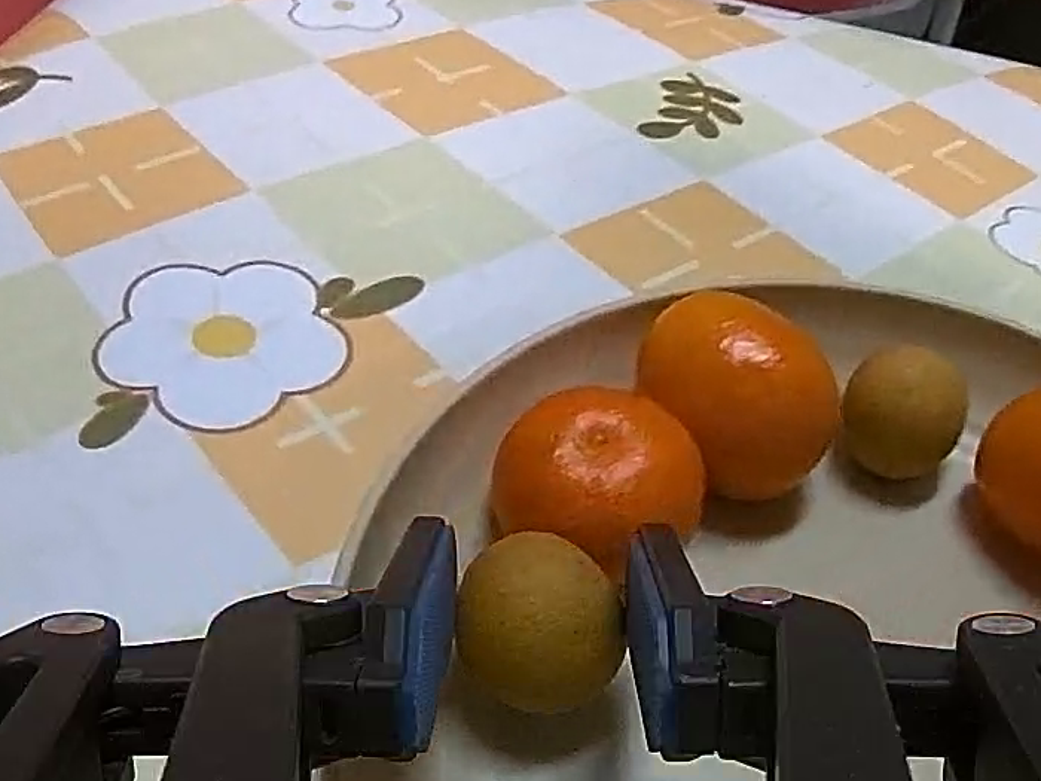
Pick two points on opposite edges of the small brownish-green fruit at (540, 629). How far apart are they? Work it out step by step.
Actual size ≈ 2.5 cm
Endpoints: (540, 531), (540, 716)
Apparent size = 716 - 531 = 185 px
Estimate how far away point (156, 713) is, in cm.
8.8
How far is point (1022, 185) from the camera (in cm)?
31.4
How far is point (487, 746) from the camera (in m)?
0.15
